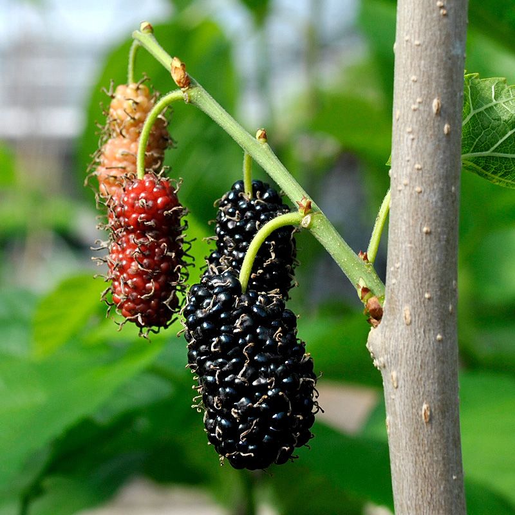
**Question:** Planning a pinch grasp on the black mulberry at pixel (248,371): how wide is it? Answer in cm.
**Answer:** About 1.7cm.

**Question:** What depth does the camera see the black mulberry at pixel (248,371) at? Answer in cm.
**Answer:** About 15.3cm.

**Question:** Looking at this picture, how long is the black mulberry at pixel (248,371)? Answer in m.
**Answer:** About 0.029m.

